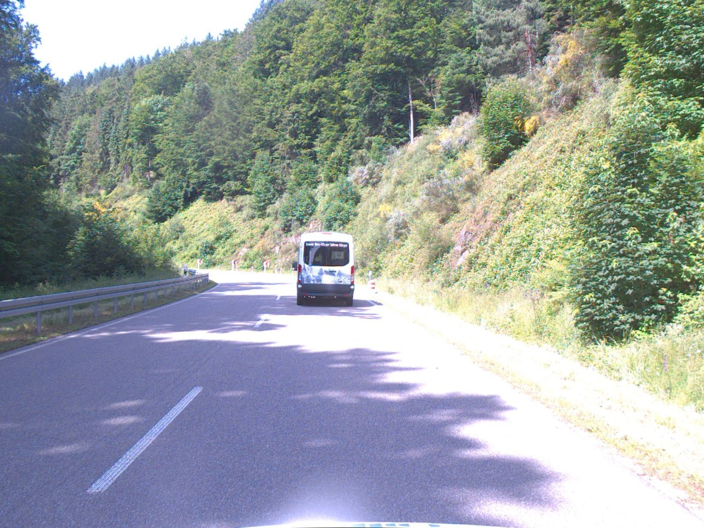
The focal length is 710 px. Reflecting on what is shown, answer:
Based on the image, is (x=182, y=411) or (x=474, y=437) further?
(x=182, y=411)

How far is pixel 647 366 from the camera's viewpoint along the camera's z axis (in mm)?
10237

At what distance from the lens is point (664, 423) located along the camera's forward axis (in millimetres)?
6808

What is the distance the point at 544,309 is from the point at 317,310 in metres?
8.93

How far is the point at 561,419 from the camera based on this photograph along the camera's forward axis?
701 cm

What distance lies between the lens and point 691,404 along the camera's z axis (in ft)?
27.9

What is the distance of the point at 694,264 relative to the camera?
12217 mm

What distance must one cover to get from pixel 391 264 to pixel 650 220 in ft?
117

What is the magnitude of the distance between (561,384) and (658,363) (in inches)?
84.3

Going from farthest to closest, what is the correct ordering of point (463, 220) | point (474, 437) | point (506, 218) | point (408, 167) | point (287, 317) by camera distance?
point (408, 167) > point (463, 220) > point (506, 218) > point (287, 317) > point (474, 437)

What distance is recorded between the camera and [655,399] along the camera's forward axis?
8.65 meters

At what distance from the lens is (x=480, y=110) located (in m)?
41.1

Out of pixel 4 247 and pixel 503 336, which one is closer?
pixel 503 336

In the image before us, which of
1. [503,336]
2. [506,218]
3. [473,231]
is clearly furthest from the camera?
[473,231]

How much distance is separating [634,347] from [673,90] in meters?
10.1

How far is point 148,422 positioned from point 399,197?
6101cm

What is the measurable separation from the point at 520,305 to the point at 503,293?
16.0 feet

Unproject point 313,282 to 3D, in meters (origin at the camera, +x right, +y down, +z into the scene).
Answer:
(-1.28, 0.60, 23.74)

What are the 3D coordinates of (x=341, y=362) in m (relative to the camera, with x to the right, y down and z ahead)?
(-0.17, 1.44, 10.95)

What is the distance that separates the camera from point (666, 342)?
10.5 m

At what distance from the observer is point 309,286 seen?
77.1 ft

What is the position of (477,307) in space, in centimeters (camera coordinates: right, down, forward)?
(358, 118, 2026)

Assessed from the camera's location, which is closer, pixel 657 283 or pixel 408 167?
pixel 657 283
